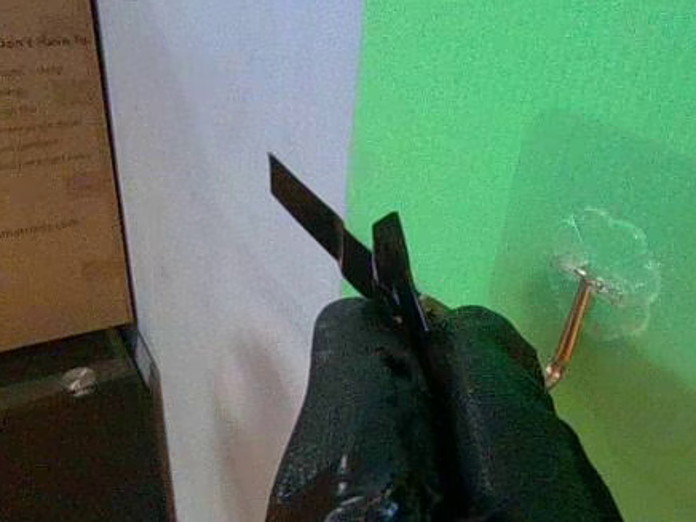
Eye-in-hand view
Please tell me the depth of the surface at (637, 412) as seen from the camera. (in m)
Answer:
0.112
Who is nearer to the camera, the surface at (53, 34) or the surface at (556, 136)?
Answer:
surface at (556, 136)
Determine whether the surface at (90, 221) is positioned farther from the camera than the surface at (561, 280).
Answer:
Yes
